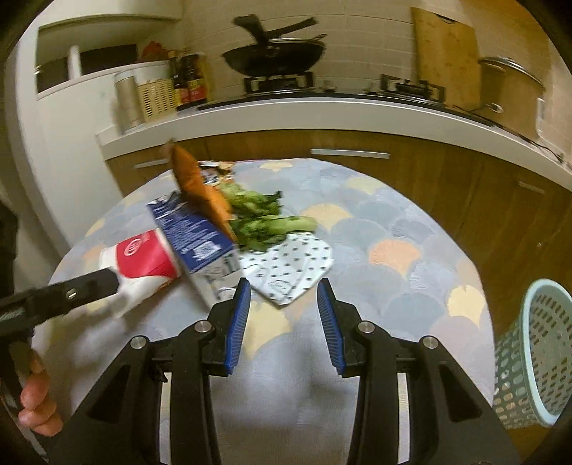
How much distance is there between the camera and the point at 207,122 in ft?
1.23

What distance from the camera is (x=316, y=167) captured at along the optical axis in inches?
13.41

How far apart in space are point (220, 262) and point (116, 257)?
114mm

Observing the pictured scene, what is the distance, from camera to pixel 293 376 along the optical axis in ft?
0.41

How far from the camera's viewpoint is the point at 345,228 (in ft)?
0.76

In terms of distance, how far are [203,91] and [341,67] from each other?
58.2 cm

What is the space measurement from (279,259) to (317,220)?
7.4 cm

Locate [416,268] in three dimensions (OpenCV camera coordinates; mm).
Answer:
(124, 34, 180)

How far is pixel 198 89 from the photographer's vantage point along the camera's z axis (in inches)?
28.44

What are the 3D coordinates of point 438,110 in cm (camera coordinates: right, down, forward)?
(32.7, -26.2, 32.9)

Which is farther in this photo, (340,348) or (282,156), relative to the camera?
(282,156)

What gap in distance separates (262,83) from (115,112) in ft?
1.61

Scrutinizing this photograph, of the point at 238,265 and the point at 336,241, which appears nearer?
the point at 238,265

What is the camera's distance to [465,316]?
0.439ft

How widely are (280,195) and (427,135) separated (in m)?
0.29

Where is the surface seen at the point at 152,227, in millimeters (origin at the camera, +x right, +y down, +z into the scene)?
(-180, -8, 261)

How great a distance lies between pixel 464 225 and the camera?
39.7 centimetres

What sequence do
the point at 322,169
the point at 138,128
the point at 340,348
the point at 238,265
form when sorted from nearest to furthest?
the point at 340,348 < the point at 238,265 < the point at 322,169 < the point at 138,128

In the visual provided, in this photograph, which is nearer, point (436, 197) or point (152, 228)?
point (152, 228)

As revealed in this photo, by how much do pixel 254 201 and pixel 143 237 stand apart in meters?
0.13

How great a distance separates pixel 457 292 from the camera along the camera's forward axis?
0.503 feet

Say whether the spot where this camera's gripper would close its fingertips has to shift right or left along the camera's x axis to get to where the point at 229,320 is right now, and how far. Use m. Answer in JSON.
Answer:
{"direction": "left", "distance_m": 0.024}

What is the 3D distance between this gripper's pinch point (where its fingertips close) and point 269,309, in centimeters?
4.7

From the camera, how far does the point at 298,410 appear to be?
10.7 centimetres

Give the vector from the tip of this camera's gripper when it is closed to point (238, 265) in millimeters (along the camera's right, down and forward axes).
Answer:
(-36, -13, 30)

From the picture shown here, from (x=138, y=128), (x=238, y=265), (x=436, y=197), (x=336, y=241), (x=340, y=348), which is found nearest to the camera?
(x=340, y=348)

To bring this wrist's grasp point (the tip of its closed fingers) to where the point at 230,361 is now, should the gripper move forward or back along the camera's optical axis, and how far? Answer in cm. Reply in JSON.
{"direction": "back", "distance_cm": 6.5}
